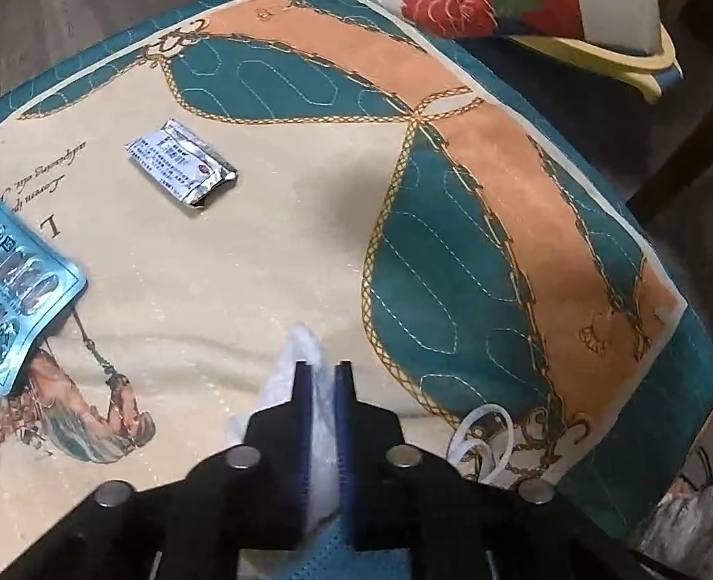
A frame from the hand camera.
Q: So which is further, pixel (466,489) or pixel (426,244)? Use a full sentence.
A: Between pixel (466,489) and pixel (426,244), the object deeper in the scene is pixel (426,244).
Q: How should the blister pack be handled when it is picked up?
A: Gently by its edges, without pressing the blisters.
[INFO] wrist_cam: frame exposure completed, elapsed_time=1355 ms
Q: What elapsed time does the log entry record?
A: 1355 ms
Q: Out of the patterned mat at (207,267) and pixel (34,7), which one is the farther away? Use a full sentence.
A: Of the patterned mat at (207,267) and pixel (34,7), the one with the larger depth is pixel (34,7).
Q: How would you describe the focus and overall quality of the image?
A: The image is somewhat soft and lacking in fine detail, although the main objects remain recognisable.
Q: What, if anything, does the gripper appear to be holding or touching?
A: A crumpled white item, resembling tissue or thin cloth, lies between or just beneath the jaws, though contact is not certain.
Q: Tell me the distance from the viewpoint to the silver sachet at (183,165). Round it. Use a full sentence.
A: Relative to the camera, the silver sachet at (183,165) sits at a depth of 17 cm.
